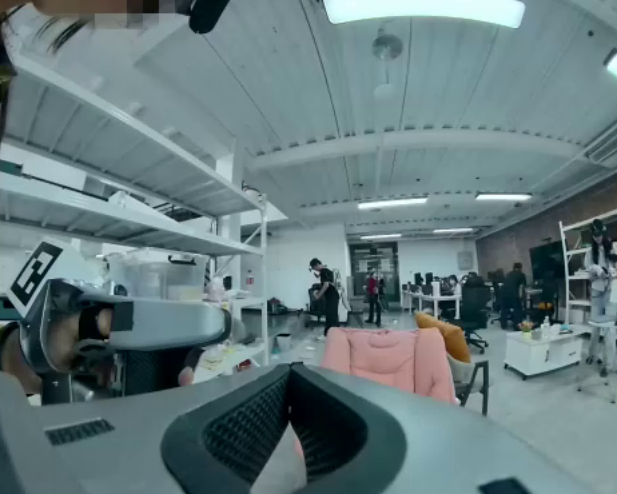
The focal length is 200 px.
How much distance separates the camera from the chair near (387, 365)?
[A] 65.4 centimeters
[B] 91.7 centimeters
B
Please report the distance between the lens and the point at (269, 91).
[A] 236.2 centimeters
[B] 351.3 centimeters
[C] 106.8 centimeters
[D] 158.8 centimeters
D
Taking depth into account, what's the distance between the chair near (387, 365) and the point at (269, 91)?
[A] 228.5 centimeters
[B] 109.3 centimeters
A
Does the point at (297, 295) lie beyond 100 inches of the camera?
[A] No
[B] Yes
B
